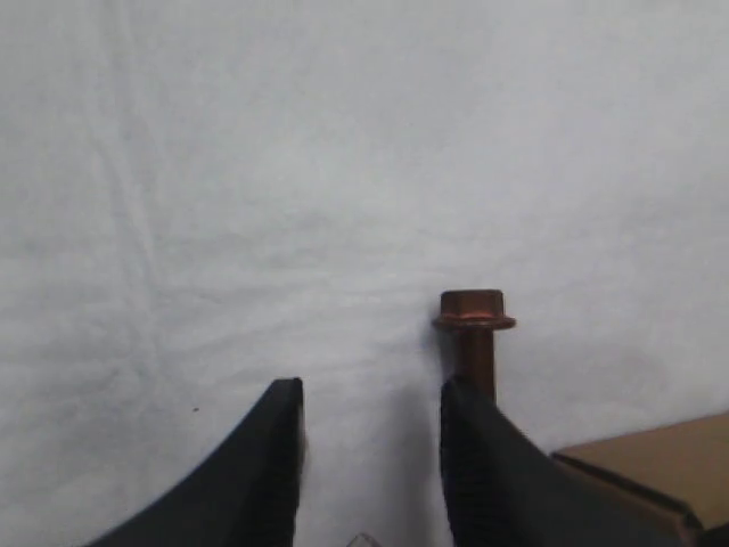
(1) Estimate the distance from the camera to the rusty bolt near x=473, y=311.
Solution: around 13.2 centimeters
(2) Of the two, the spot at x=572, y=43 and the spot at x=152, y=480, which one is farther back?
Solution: the spot at x=572, y=43
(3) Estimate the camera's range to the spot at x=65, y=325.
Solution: around 12.9 centimeters
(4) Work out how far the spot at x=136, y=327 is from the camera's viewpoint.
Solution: around 13.2 centimeters
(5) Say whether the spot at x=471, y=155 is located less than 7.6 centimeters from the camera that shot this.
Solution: no
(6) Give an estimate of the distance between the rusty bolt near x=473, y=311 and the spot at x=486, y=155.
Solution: around 4.6 centimeters
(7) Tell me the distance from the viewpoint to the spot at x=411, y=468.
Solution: around 14.1 centimeters
